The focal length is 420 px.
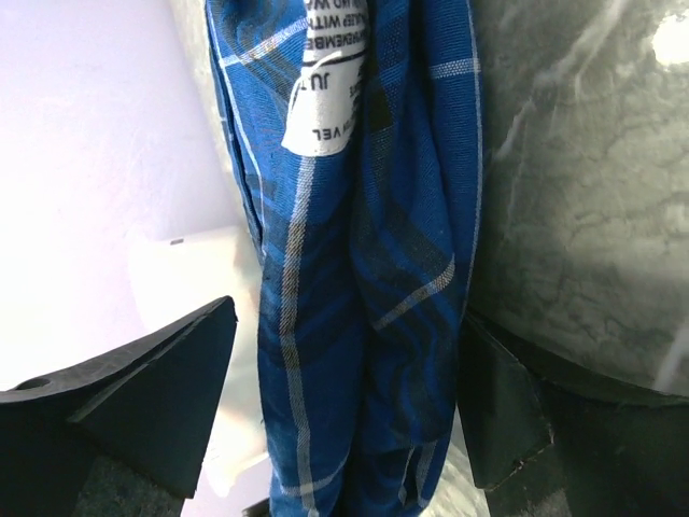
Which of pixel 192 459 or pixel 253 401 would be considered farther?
pixel 253 401

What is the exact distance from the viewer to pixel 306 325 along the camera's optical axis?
103 mm

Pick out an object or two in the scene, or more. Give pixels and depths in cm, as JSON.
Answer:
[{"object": "blue shirt", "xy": [355, 280], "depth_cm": 10.5}]

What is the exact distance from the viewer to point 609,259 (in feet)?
0.28

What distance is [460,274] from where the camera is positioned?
107 millimetres

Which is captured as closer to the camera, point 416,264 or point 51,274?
point 416,264

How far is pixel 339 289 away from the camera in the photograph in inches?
4.09

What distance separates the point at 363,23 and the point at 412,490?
0.434ft

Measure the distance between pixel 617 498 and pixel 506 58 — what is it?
85 millimetres

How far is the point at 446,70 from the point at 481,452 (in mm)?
92

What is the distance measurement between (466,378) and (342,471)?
4.7cm

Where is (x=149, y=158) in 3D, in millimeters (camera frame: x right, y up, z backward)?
(-330, 158, -679)

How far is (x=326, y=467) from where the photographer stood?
12.0cm

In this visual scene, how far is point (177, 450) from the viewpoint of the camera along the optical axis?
102mm

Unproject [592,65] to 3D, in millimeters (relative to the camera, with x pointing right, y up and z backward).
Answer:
(44, 35, -76)

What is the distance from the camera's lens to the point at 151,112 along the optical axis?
0.67 meters

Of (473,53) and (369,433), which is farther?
(369,433)

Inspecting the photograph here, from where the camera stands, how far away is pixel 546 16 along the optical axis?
81 millimetres
